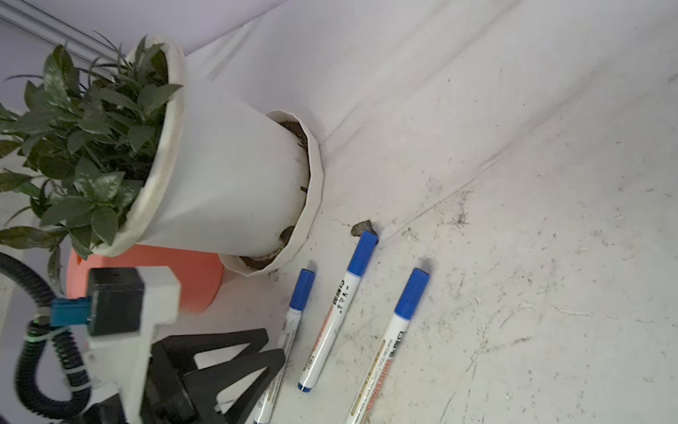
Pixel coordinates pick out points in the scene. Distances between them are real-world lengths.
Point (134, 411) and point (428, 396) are 0.192 m apart.
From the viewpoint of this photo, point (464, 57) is 0.292 m away.
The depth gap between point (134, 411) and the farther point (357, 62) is 0.121 m.
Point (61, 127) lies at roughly 0.273 m from the camera.
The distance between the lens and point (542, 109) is 0.240 m.
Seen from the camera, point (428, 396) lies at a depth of 0.248 m.
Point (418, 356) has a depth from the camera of 0.261 m.
